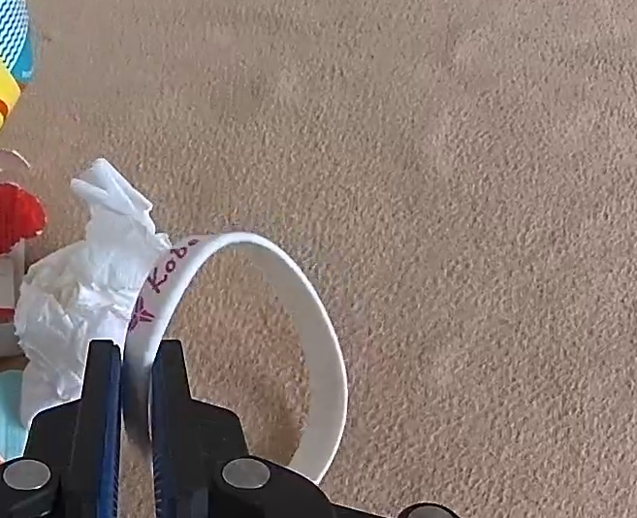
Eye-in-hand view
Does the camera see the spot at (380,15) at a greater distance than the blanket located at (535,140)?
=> yes
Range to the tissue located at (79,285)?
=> 13.6 centimeters
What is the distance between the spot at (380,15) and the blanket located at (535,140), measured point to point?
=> 8.2 centimeters
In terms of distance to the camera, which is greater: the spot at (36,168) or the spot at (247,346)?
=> the spot at (36,168)
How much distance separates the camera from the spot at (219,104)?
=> 21.1 centimeters
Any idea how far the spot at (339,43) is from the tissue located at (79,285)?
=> 14.2 centimeters
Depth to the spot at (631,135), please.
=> 19.7 centimeters
